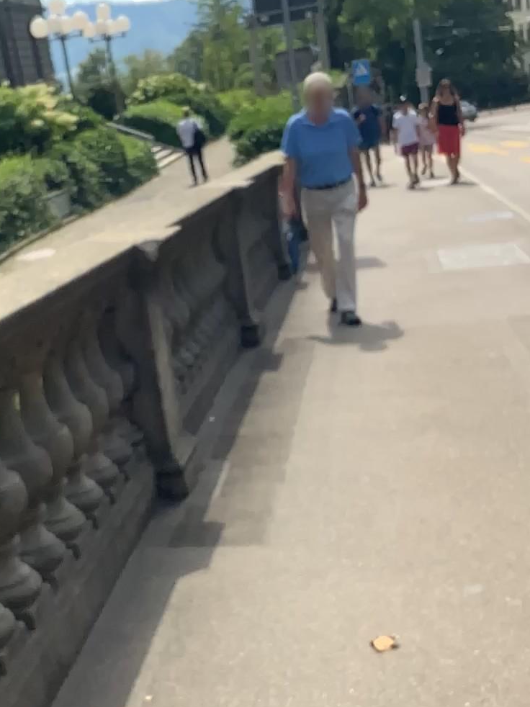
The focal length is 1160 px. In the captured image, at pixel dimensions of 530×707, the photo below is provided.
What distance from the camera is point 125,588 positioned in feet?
12.2

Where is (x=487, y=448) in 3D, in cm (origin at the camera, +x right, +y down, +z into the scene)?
(88, 38, 471)

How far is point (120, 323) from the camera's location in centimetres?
437

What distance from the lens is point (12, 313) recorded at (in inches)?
116

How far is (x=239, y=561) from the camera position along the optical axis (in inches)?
152

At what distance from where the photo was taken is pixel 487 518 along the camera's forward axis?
401cm

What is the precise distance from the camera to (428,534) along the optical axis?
392 cm

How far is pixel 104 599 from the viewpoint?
3.62m

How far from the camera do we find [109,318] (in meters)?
4.24

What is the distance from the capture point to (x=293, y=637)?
3.27 metres
